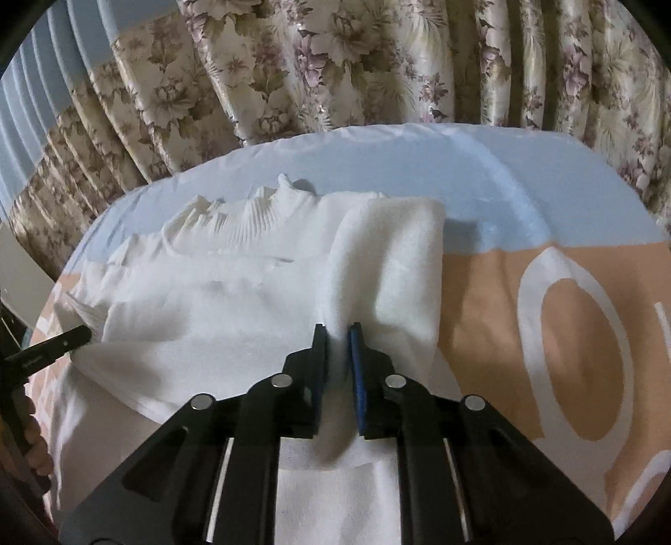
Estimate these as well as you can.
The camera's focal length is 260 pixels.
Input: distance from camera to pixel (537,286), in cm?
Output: 13.2
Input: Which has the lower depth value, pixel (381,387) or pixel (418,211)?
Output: pixel (381,387)
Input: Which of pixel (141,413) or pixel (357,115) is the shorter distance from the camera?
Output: pixel (141,413)
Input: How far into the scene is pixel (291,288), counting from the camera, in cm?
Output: 15.8
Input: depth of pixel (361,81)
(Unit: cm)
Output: 43.3
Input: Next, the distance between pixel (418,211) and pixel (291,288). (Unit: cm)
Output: 9.1
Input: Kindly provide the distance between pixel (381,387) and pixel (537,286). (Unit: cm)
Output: 13.4
